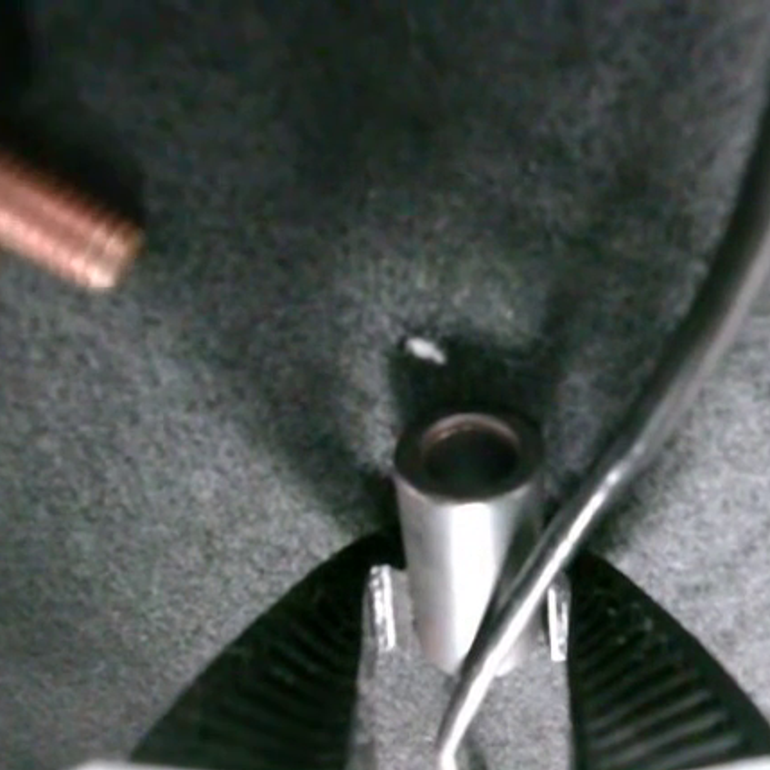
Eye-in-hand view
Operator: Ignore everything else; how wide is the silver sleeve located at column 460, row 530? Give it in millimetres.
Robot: about 18mm
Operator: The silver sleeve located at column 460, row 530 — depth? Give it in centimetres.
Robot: about 10.4cm
